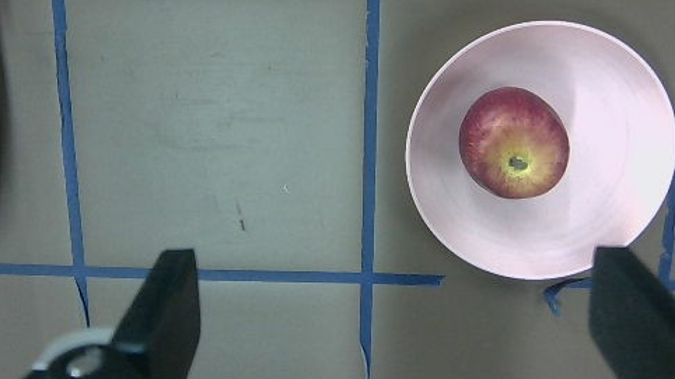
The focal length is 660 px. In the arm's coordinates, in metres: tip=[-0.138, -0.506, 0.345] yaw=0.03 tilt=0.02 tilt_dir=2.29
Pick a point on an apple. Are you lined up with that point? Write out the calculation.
Apple: pixel (513, 137)
Going straight down, the gripper lands at: (378, 69)
Offset right in the image ≈ 0.088 m
Offset up in the image ≈ -0.037 m
Image right, in the arm's axes = (cos(yaw), sin(yaw)) = (cos(0.03), sin(0.03)) = (1.000, 0.030)
Image up, in the arm's axes = (-sin(yaw), cos(yaw)) = (-0.030, 1.000)
Move = offset right × image right + offset up × image up = 0.088 × (1.000, 0.030) + (-0.037) × (-0.030, 1.000) = (0.089, -0.034) m
Target = tip + move = (-0.138, -0.506) + (0.089, -0.034) = (-0.049, -0.540) m
Length of the move = √(0.089² + (-0.034)²) = 0.095 m
Lined up (within 0.02 m)? 0.095 ≥ 0.02, so no
